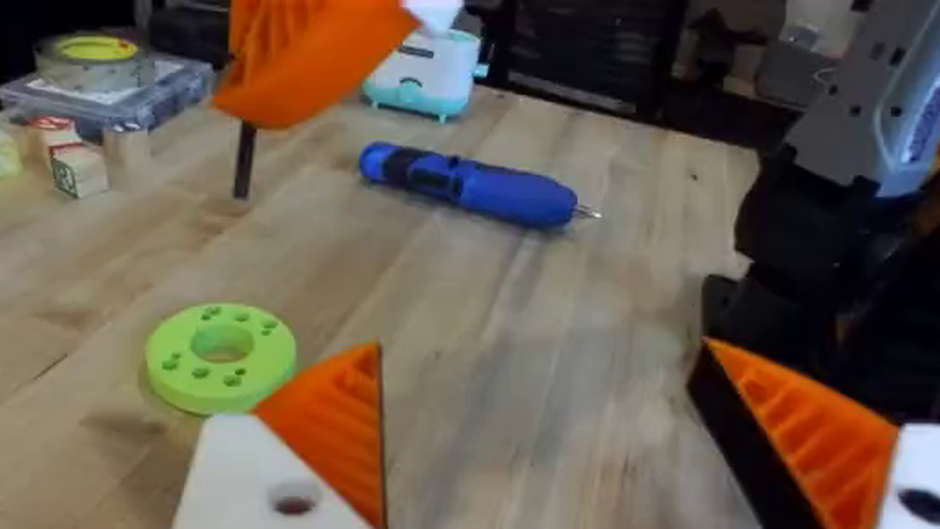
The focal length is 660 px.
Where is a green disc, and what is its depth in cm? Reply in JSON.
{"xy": [219, 349], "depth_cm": 41.7}
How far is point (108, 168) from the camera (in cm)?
60.5
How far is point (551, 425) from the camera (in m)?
0.406
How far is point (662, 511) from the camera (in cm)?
36.3
